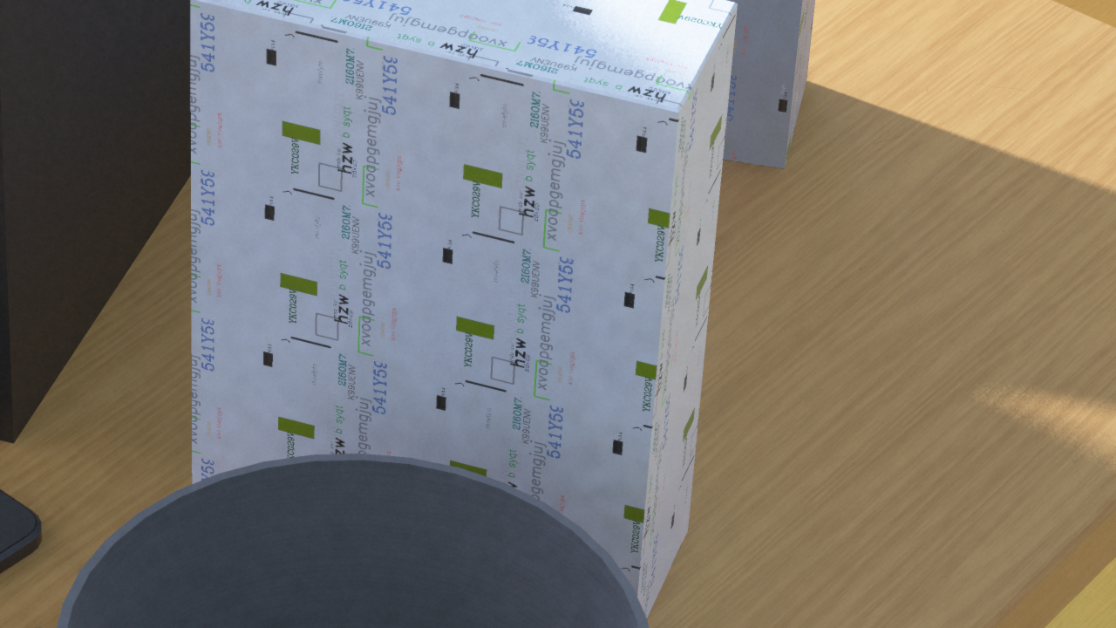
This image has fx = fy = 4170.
Operator: is point (715, 306) closer than 0.78 m to the camera
Yes or no?
Robot: no
Operator: What is the true 3D distance from point (519, 460) to point (715, 306)? No need to be exact. Tell me briefly.
Robot: Around 0.2 m.
Operator: Give the depth of point (519, 460) relative to the camera. No need to be exact. Tell me briefly.
Robot: Depth: 1.3 m.
Operator: How far away from the viewer does point (218, 57) sit? No need to be exact. Tell me briefly.
Robot: I'd say 1.2 m.
